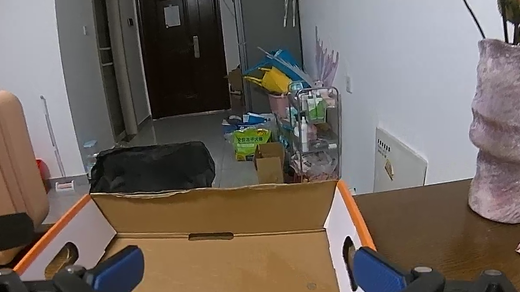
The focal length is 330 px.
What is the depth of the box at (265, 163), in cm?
209.4
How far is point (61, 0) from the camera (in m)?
2.08
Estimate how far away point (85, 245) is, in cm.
35.6
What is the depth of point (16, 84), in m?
2.17
